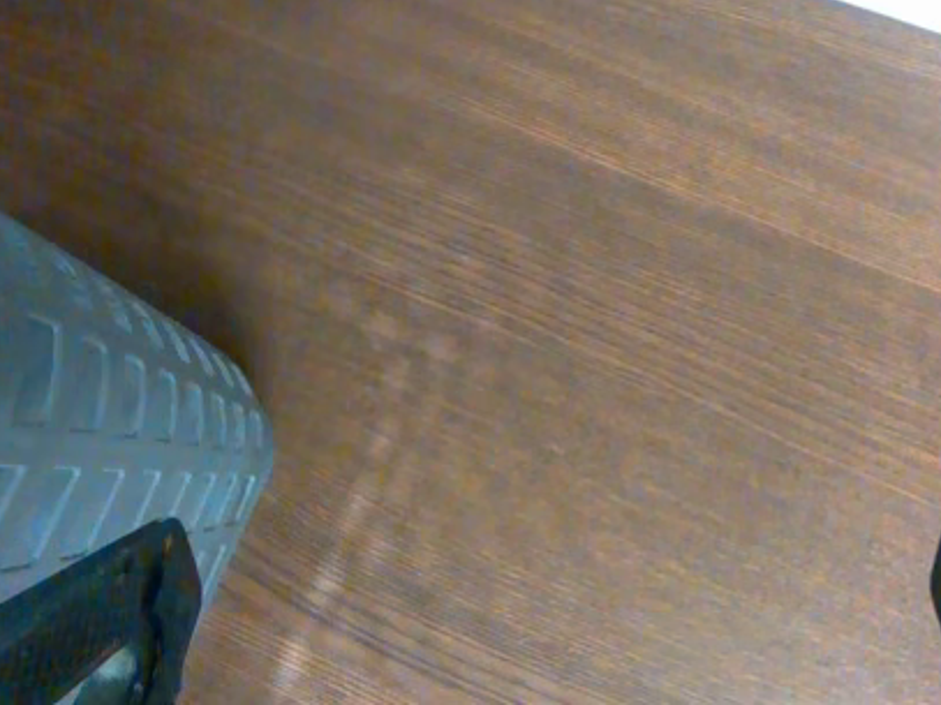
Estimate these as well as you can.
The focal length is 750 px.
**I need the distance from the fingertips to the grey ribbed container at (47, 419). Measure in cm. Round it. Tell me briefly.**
About 16 cm from the grey ribbed container.

